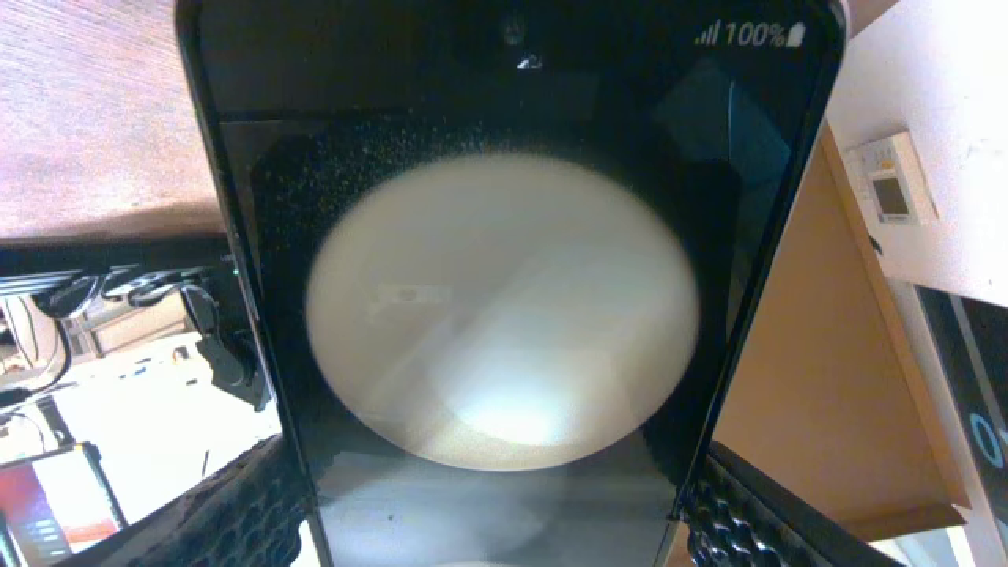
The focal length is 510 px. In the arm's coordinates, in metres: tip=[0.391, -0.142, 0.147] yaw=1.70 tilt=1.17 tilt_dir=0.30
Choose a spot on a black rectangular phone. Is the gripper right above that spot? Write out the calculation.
Black rectangular phone: at (509, 166)
Spot straight below the gripper: (499, 465)
Offset right in the picture ≈ 0.020 m
Offset up in the picture ≈ 0.031 m
Picture right, in the arm's axes = (cos(yaw), sin(yaw)) = (cos(1.70), sin(1.70)) = (-0.129, 0.992)
Picture up, in the arm's axes = (-sin(yaw), cos(yaw)) = (-0.992, -0.129)
Move = offset right · picture right + offset up · picture up = 0.020 · (-0.129, 0.992) + 0.031 · (-0.992, -0.129) = (-0.033, 0.016) m
Target = tip + move = (0.391, -0.142) + (-0.033, 0.016) = (0.358, -0.126) m
Distance to move = √((-0.033)² + 0.016²) = 0.037 m
Lined up (within 0.02 m)? 0.037 ≥ 0.02, so no
